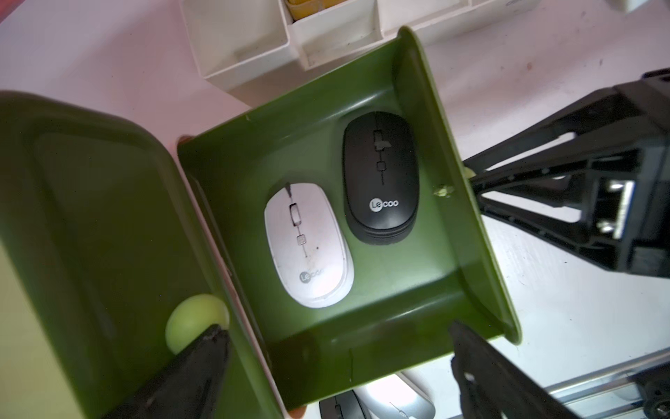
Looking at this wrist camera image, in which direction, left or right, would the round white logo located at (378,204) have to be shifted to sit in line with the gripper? left
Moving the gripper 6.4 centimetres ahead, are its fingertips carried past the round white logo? no
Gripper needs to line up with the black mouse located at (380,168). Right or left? right
